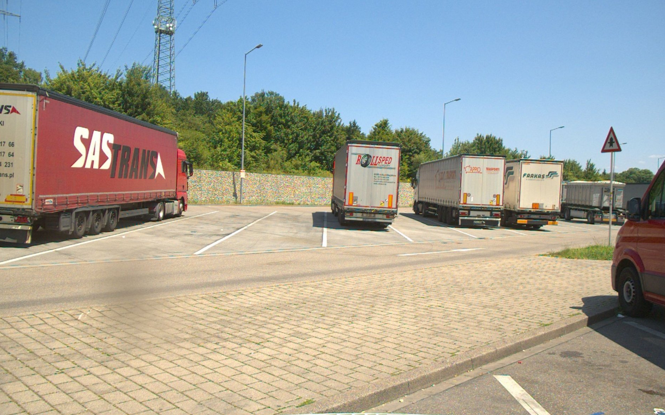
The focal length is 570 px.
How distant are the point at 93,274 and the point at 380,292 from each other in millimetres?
5863

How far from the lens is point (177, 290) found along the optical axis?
30.1 ft

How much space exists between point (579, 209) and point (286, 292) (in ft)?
150

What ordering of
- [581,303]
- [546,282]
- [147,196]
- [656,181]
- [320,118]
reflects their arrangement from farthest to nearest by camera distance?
[320,118] > [147,196] > [546,282] > [581,303] > [656,181]

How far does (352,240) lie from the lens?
70.7ft

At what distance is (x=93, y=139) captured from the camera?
59.5ft

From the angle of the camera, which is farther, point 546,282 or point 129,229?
point 129,229

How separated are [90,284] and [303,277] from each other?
12.4ft

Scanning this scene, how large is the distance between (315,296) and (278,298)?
0.53 metres

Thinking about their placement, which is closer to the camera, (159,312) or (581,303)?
(159,312)

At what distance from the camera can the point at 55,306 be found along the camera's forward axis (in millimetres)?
7740

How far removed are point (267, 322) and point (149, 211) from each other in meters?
20.1

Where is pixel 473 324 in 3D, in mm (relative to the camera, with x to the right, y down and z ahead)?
(1713, 1351, 6911)

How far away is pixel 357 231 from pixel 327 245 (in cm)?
652

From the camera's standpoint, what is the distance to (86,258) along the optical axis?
13.9 metres

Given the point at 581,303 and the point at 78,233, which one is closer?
the point at 581,303

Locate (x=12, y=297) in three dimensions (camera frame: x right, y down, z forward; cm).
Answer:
(-460, 123, 823)

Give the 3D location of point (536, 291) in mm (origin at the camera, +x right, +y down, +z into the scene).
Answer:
(3336, 1314, 9299)

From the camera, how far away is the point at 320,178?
183 feet

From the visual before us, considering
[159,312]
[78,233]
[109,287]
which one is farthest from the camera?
[78,233]

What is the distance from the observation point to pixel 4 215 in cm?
1642

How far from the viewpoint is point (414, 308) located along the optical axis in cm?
765

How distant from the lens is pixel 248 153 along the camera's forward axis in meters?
52.7
